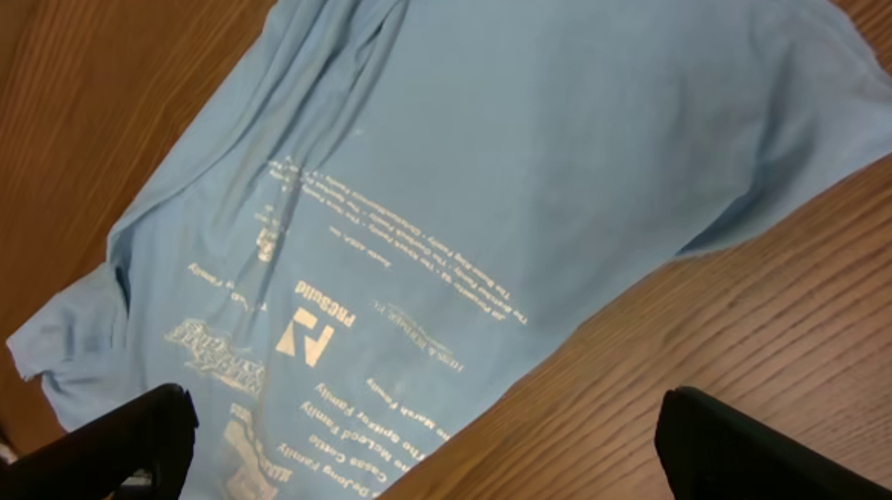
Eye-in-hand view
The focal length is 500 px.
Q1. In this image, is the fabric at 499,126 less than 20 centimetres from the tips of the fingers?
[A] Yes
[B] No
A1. [B]

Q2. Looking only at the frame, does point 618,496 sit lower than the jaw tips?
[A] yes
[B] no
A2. [A]

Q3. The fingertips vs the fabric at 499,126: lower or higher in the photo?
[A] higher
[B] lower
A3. [B]

